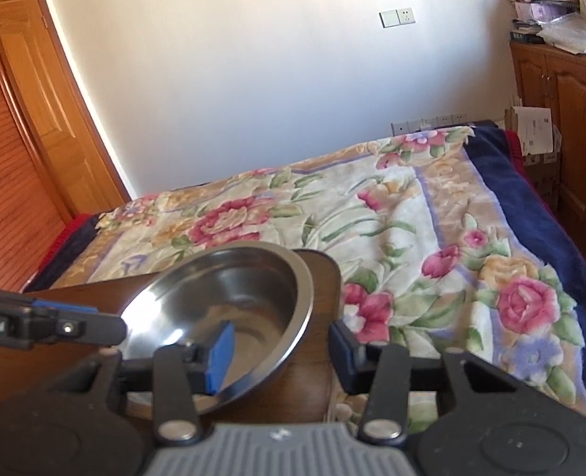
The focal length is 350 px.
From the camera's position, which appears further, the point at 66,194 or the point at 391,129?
the point at 391,129

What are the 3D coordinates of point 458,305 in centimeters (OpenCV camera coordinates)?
(26.9, 10.7, 51.3)

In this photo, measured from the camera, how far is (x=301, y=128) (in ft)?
6.18

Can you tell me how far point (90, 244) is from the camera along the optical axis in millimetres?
1152

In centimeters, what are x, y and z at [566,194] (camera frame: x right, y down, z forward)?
(123.7, -20.3, 120.9)

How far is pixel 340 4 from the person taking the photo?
1471 mm

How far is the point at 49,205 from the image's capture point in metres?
1.12

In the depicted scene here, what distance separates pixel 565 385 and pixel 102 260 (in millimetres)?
1216

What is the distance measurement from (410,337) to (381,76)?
1.54 metres

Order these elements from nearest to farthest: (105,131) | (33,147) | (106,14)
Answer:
(33,147) < (106,14) < (105,131)

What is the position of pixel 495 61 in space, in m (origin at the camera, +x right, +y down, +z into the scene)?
(1.078, -0.941, 1.448)

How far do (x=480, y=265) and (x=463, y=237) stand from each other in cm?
9.5

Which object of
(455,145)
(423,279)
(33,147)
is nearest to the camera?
(423,279)

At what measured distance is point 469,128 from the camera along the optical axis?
95.3 centimetres

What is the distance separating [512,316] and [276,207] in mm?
714

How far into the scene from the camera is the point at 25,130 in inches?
39.68

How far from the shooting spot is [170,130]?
6.607 feet

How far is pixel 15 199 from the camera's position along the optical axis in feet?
3.18

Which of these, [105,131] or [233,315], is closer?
[233,315]

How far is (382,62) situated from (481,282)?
4.815 feet

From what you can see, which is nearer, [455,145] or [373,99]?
[455,145]

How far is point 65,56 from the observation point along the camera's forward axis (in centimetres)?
172.4

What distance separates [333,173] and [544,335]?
0.80 m
